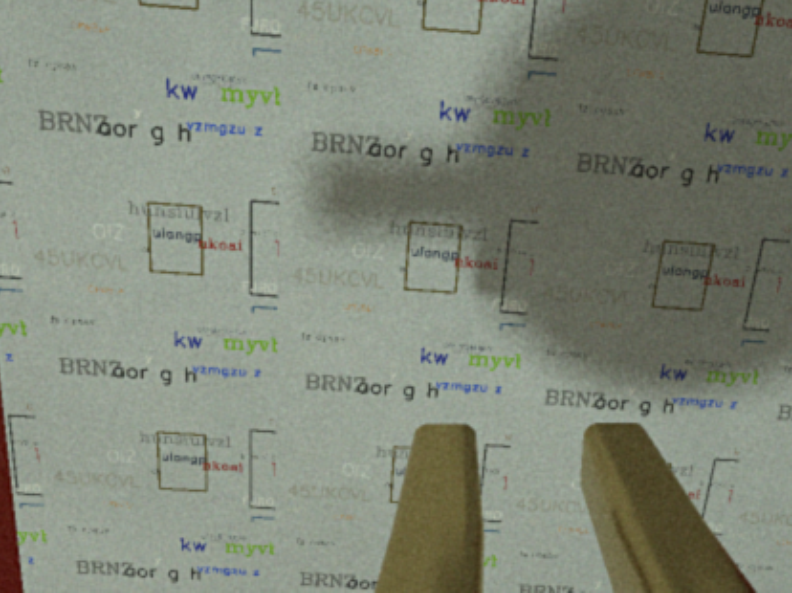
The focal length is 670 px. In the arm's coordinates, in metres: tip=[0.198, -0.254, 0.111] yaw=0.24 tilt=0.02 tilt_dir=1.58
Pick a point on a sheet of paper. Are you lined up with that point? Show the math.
Sheet of paper: at (437, 196)
Where the gripper would land: (495, 303)
Error right in the image: about -0.013 m
Error up in the image: about 0.026 m
Image right, in the arm's axes = (cos(yaw), sin(yaw)) = (cos(0.24), sin(0.24)) = (0.971, 0.238)
Image up, in the arm's axes = (-sin(yaw), cos(yaw)) = (-0.238, 0.971)
Move = error right * image right + error up * image up = -0.013 * (0.971, 0.238) + 0.026 * (-0.238, 0.971) = (-0.019, 0.022) m
Goal = tip + move = (0.198, -0.254) + (-0.019, 0.022) = (0.179, -0.232) m
Length of the move = sqrt((-0.019)^2 + 0.022^2) = 0.029 m
Lined up (within 0.02 m)? 0.029 >= 0.02, so no
